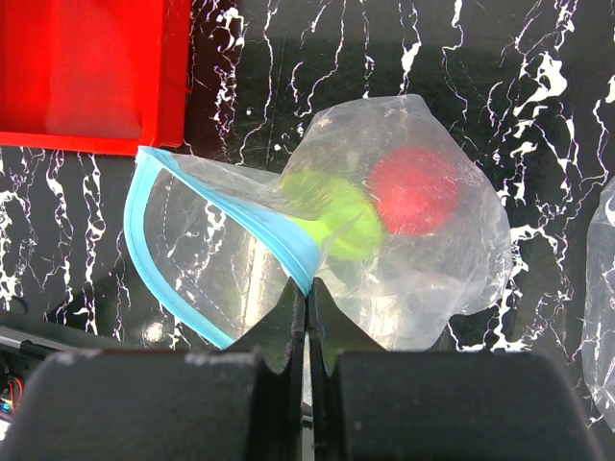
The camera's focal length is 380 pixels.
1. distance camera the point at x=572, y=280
Roughly 34.1 cm.
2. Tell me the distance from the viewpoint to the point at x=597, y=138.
Roughly 32.7 cm.
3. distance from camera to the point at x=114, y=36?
Roughly 42.0 cm.
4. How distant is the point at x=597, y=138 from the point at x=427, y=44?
Roughly 17.2 cm.
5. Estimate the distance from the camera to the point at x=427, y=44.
Roughly 35.1 cm.
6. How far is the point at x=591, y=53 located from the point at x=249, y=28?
Roughly 31.8 cm.
